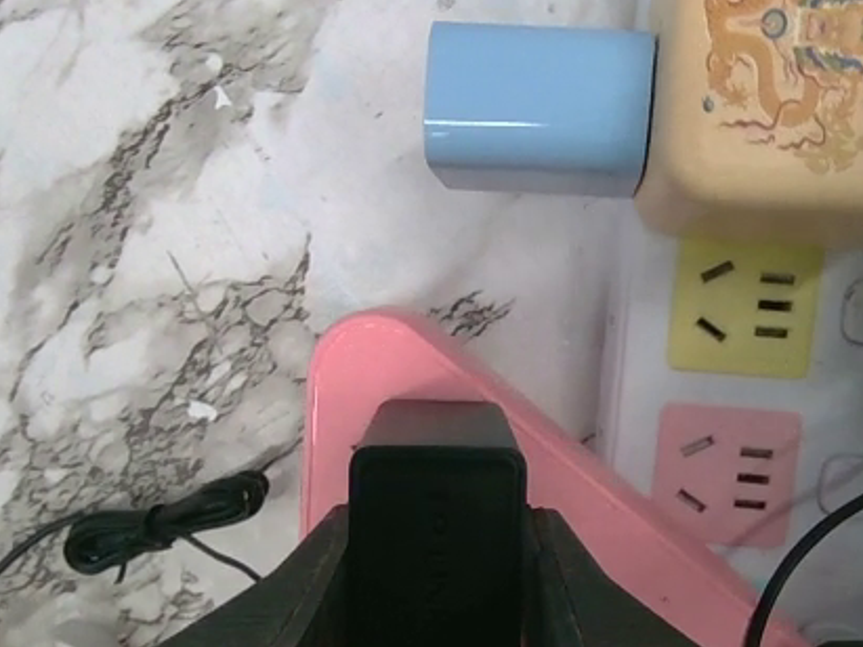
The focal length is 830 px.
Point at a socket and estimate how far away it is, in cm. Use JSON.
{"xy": [746, 301], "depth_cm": 19.4}
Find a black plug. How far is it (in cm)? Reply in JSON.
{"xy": [433, 559], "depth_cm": 12.6}
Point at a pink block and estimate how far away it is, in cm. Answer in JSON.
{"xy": [379, 358], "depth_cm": 17.2}
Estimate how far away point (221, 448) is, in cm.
23.6
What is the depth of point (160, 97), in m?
0.224
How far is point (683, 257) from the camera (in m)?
0.194
